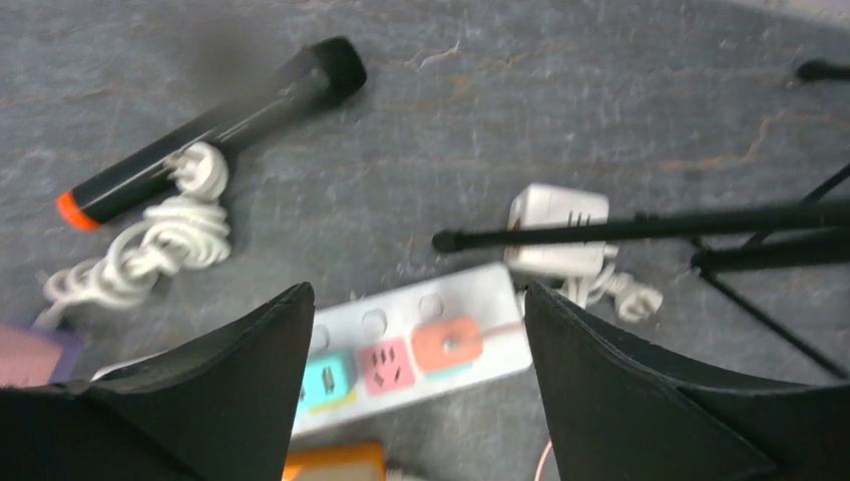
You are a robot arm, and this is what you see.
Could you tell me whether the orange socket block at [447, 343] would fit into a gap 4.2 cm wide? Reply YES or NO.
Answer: YES.
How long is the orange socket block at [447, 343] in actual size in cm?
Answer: About 4.5 cm.
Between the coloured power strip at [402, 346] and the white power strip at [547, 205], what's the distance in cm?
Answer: About 13.9 cm.
